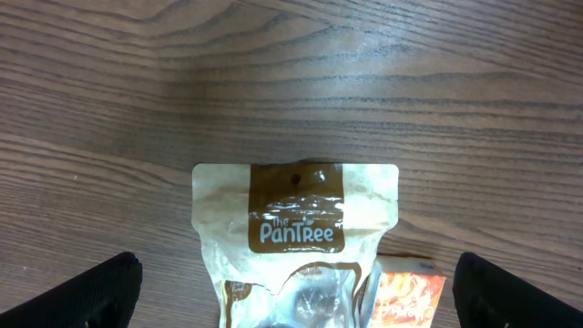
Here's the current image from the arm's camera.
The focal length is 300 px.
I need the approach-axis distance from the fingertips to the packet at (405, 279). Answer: Still 0.09m.
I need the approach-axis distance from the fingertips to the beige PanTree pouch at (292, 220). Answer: Still 0.10m.
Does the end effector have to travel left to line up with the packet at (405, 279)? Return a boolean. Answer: false
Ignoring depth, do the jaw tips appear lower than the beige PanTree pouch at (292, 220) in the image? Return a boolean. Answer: True.
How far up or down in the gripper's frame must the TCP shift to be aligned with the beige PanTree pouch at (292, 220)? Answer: The gripper should go 0.06m down.
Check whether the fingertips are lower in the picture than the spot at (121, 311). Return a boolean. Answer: False.
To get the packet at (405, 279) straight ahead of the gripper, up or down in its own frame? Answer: The gripper should go down.
